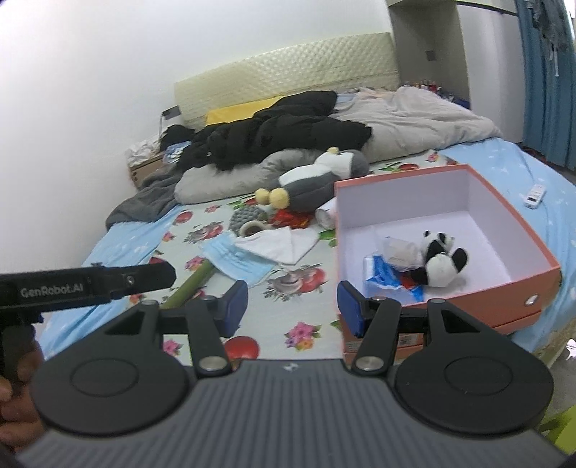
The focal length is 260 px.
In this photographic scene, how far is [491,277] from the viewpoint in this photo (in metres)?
0.364

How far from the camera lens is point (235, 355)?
0.387 metres

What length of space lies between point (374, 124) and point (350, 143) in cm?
17.2

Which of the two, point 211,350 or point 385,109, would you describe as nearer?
point 211,350

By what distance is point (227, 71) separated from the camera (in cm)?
182.9

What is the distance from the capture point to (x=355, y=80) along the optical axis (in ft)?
6.116

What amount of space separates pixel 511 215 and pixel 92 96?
2.262 metres

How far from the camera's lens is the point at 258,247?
577mm

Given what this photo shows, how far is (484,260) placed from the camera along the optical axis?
0.399 m

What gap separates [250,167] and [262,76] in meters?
1.324

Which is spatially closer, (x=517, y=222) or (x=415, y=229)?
(x=517, y=222)

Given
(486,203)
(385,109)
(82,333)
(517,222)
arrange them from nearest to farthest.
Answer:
(517,222) < (486,203) < (82,333) < (385,109)

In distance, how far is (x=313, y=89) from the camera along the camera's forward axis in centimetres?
191.1

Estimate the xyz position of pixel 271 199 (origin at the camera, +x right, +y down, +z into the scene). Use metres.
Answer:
(-0.048, -0.053, 0.626)

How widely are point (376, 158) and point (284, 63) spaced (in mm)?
1455

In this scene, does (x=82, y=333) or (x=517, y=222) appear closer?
(x=517, y=222)

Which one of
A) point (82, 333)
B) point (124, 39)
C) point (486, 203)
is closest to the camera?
point (486, 203)

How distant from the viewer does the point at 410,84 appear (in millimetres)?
1874

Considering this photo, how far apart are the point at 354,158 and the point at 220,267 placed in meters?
0.445

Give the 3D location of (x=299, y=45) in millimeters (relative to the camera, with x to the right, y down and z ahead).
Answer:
(59, -1372, 1755)

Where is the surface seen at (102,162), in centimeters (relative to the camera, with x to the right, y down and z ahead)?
(-134.4, -42.3, 151.3)

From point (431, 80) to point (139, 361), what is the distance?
2.541 m

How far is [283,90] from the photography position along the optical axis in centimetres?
192.2
